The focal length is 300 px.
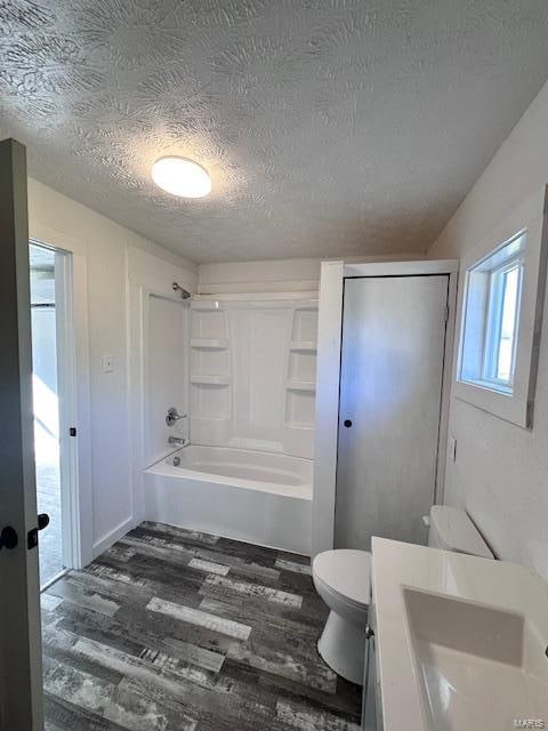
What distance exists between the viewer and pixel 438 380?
191 centimetres

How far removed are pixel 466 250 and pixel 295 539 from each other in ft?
7.40

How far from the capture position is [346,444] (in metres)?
2.06

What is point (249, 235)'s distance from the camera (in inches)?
95.6

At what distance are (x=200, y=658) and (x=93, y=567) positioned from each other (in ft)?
3.47

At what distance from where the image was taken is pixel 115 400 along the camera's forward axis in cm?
225

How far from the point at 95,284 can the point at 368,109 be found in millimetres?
1870

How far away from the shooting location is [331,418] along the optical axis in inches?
79.7

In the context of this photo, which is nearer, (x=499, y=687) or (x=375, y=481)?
(x=499, y=687)

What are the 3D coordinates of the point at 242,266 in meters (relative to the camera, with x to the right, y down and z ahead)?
(-0.34, -1.07, 3.22)

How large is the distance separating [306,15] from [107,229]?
6.10 ft

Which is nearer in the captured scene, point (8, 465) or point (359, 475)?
point (8, 465)

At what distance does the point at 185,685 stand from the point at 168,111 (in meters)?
2.37

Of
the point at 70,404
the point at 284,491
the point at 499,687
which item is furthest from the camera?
the point at 284,491

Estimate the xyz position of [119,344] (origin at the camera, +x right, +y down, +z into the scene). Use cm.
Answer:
(-117, -16, 227)

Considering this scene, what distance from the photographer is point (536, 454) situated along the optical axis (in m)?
0.92

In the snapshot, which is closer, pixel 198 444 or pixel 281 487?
pixel 281 487

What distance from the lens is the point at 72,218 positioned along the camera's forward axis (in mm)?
1867

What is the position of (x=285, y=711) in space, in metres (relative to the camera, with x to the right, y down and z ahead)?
(0.05, 1.44, 1.25)

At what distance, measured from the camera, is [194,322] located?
3.29 meters

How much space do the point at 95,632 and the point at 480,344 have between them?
255 cm

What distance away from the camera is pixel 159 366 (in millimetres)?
2799

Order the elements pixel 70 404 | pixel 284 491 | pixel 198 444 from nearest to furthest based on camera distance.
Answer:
1. pixel 70 404
2. pixel 284 491
3. pixel 198 444
